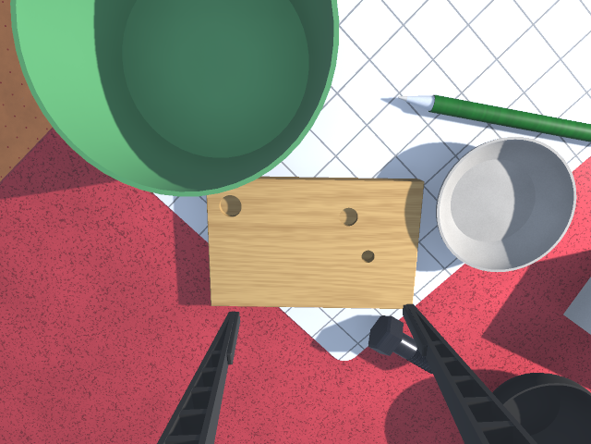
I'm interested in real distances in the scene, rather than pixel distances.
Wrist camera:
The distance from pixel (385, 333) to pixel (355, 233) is 2.8 inches.
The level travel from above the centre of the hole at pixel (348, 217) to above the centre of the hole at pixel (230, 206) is 3.1 inches.
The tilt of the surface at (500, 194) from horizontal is 0°.
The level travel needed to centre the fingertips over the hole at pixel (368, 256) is 1.6 inches.
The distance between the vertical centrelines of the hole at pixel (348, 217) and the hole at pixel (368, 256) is 1.2 inches.
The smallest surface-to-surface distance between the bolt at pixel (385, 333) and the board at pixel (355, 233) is 0.2 inches.
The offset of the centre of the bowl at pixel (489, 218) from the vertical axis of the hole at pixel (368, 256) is 3.6 inches.
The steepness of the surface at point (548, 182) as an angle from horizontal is 42°.
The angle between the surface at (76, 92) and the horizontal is 86°.
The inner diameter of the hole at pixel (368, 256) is 0.3 inches.
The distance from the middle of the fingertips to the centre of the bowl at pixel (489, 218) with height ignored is 4.8 inches.
